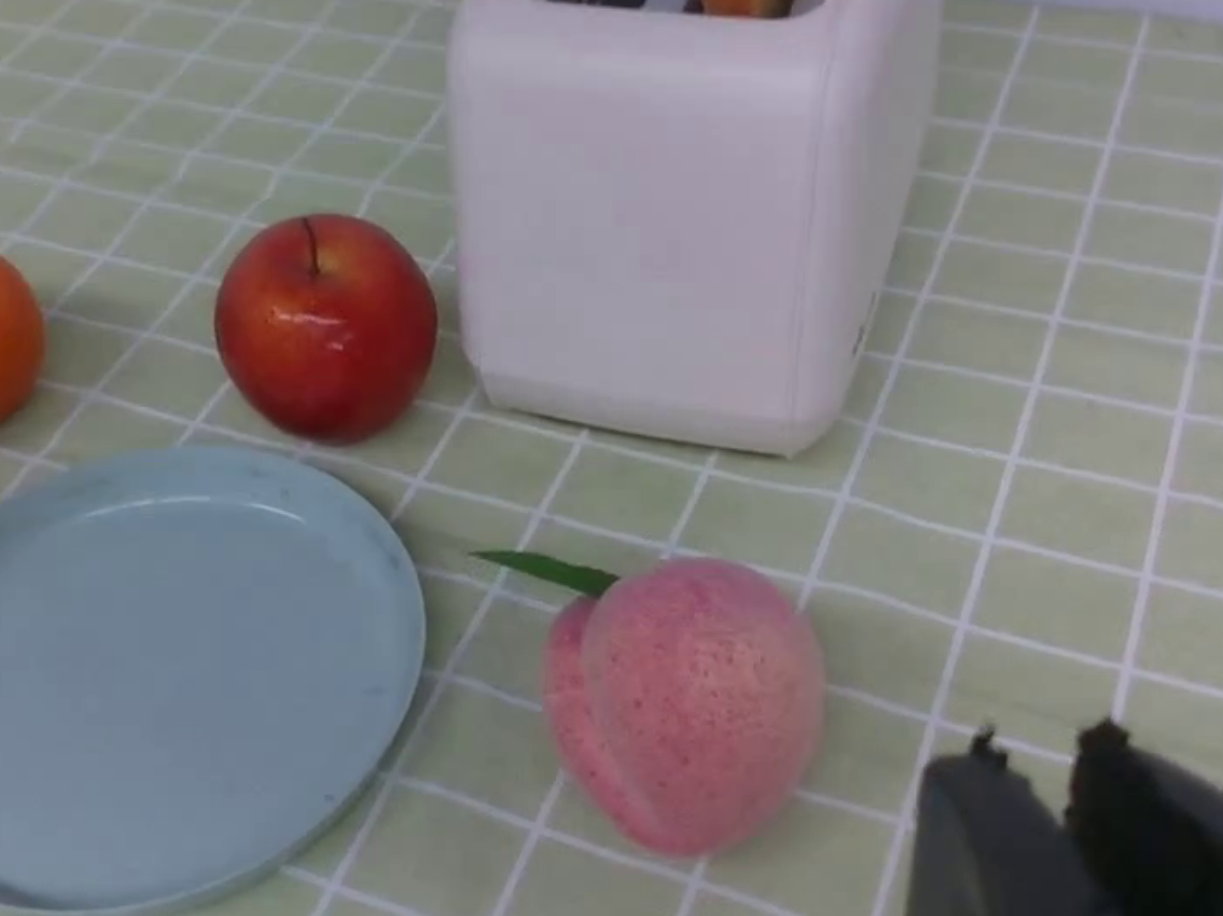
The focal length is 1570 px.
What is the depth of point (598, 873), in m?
0.447
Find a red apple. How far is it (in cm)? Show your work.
Position in the image: (324, 309)
Endpoints: (246, 245), (408, 407)
Apparent span = sqrt((408 - 246)^2 + (407 - 245)^2) = 229 px
Real span: about 8.1 cm
Distance = focal length * real span / apparent span = 1570 * 8.1 / 229 = 55.5 cm
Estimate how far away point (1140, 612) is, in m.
0.487
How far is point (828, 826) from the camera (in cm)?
44.8
